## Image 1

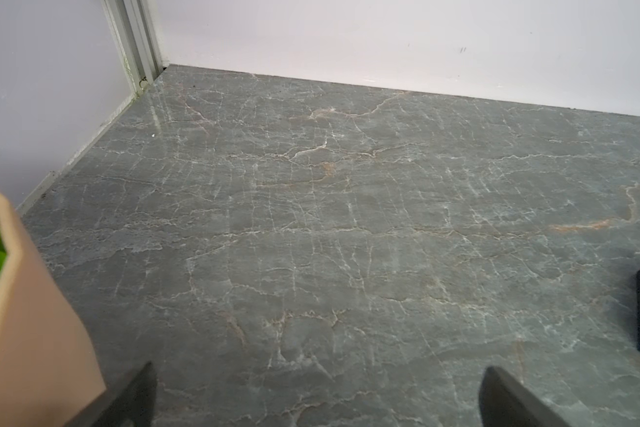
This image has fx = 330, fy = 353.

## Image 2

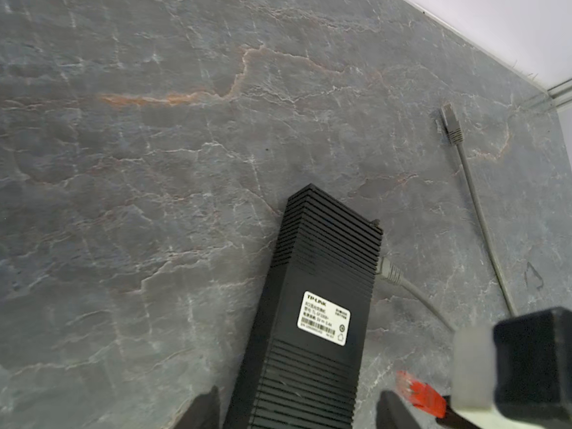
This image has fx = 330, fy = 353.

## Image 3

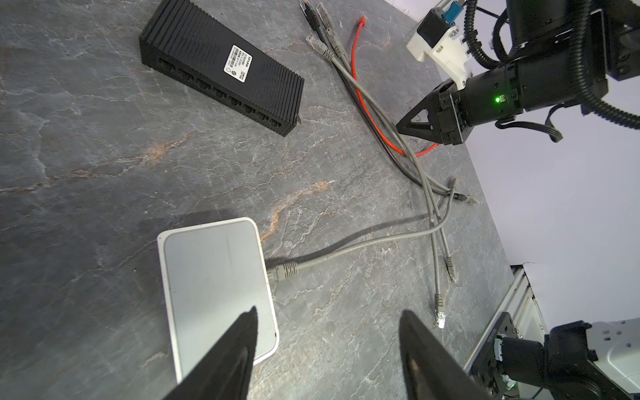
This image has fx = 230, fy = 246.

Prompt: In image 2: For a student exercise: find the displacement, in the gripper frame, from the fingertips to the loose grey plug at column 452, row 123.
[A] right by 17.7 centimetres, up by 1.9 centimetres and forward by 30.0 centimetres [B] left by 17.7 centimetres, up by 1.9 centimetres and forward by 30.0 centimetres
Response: [A]

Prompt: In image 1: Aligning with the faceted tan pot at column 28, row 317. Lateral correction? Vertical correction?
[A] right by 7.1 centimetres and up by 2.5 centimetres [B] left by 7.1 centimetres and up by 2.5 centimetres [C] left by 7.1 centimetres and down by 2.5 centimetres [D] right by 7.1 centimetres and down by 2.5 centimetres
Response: [B]

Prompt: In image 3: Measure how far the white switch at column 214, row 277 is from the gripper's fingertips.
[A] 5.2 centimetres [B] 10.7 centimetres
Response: [B]

